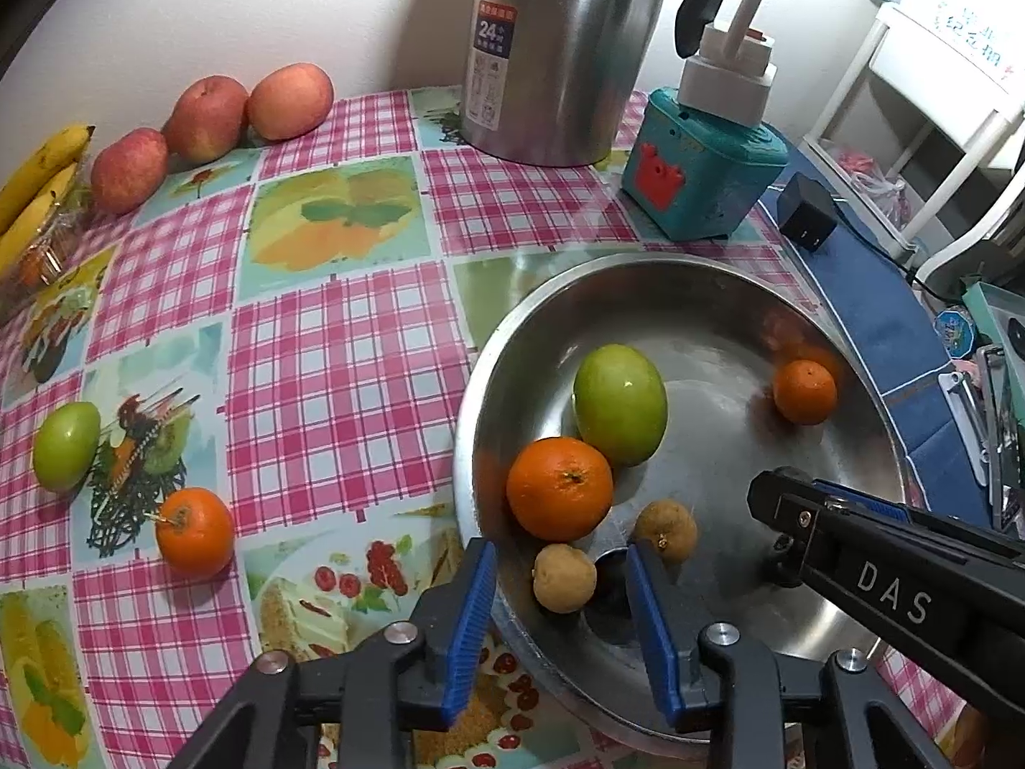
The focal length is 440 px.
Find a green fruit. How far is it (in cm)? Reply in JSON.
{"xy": [621, 402], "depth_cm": 16.8}
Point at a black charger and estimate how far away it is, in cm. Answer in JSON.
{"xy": [808, 219], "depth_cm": 28.3}
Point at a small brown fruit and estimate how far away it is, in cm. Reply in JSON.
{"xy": [666, 530], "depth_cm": 16.4}
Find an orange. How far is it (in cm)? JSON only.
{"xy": [194, 533], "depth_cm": 11.9}
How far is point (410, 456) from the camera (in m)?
0.18
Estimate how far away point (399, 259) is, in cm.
21.7
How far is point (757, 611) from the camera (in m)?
0.18
